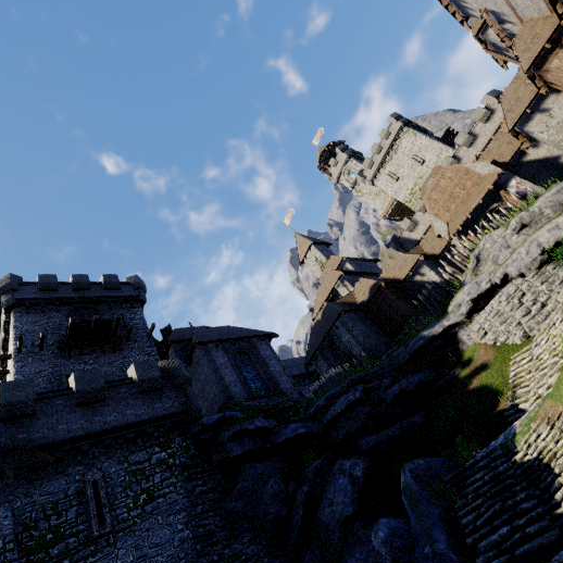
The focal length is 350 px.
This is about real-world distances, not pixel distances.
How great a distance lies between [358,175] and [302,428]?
49253 mm

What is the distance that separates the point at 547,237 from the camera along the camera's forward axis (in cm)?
1672

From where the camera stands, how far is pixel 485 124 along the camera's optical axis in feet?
131

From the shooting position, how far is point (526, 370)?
15527 millimetres

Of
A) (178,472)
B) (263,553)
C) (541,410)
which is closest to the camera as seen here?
(541,410)

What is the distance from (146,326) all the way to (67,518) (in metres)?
18.4

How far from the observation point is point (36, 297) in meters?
28.2

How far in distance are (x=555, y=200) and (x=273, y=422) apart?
18732 mm

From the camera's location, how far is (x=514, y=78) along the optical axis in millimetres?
26202

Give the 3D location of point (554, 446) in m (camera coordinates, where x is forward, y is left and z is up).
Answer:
(10.33, -7.81, -4.67)

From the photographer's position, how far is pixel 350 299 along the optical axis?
1327 inches

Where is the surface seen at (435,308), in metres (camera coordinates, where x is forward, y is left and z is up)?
(23.48, -10.24, -1.70)

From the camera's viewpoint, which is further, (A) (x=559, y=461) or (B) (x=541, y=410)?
(B) (x=541, y=410)

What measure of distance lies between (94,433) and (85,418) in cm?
90

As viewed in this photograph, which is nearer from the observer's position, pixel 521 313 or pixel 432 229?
pixel 521 313

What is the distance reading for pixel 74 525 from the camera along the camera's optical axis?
46.5 ft

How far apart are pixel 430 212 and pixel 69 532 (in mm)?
30903

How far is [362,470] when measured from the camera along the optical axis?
54.8 ft

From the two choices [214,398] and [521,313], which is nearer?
[521,313]

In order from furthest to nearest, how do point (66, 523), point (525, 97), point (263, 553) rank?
point (525, 97)
point (263, 553)
point (66, 523)

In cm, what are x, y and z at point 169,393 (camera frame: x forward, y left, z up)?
(2008, 642, -634)

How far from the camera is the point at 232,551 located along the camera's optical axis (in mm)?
15472

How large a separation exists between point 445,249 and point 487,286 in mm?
14101
